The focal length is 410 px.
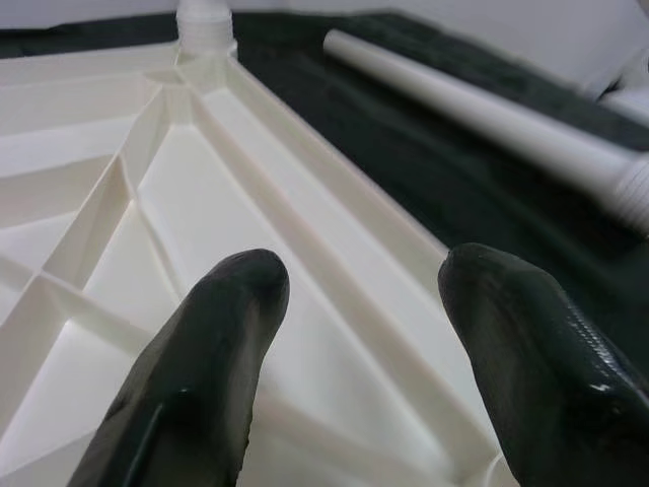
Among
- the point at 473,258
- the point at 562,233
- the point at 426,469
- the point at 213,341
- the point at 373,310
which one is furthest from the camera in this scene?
the point at 562,233

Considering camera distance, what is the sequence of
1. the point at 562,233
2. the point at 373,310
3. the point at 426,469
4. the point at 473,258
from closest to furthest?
the point at 473,258
the point at 426,469
the point at 373,310
the point at 562,233

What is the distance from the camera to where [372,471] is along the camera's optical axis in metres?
0.142

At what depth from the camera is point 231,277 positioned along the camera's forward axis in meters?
0.078

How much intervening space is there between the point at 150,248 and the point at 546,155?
0.283m

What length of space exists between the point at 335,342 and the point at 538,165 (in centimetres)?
23.3

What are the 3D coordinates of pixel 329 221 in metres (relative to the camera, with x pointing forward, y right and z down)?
(0.238, 0.001, -0.011)

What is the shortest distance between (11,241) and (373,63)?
13.80 inches

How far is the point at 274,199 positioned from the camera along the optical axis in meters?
0.246

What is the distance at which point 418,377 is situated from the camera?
0.556ft

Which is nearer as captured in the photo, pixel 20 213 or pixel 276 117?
pixel 20 213

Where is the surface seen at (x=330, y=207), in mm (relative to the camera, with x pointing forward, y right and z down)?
(244, 2, -20)

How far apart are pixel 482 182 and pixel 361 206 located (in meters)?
0.115

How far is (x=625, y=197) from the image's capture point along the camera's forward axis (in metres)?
0.255

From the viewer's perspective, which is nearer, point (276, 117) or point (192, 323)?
point (192, 323)

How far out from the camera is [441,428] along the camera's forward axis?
0.511 ft

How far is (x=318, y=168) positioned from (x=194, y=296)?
20.2 cm

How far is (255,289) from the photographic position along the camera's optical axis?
79 mm

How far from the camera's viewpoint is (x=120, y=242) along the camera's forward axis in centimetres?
20.8

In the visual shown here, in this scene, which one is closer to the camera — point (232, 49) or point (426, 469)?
point (426, 469)

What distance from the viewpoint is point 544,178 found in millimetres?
316

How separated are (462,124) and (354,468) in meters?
0.305

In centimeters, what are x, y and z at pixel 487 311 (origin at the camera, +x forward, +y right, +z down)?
(7.6, 3.0, 1.3)
